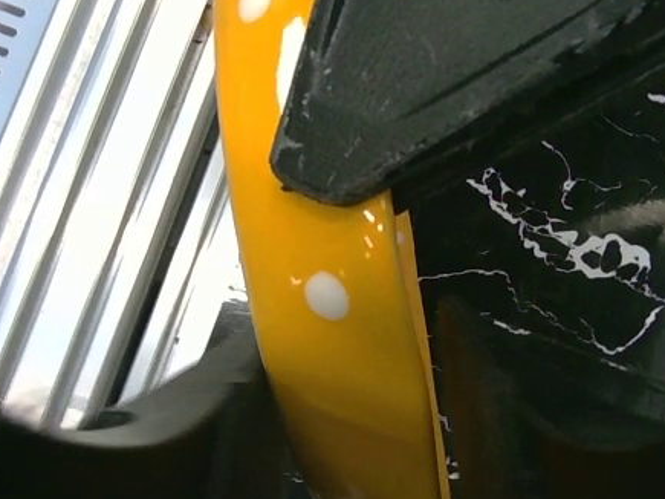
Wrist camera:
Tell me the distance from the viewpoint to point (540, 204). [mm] 304 mm.
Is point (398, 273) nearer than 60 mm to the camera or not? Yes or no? No.
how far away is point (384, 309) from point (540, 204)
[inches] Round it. 10 in.
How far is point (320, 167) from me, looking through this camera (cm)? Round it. 8 cm.
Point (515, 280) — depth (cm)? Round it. 30 cm.
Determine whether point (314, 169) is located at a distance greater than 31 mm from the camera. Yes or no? Yes.
